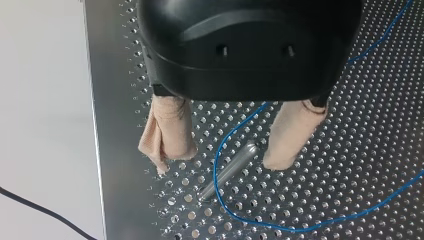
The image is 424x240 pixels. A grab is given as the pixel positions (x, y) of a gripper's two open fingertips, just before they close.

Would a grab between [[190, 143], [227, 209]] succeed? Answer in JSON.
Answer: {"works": false, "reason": "misses"}

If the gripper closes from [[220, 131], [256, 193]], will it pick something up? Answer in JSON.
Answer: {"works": true}

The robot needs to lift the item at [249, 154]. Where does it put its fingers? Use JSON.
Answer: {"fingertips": [[228, 142], [251, 179]]}

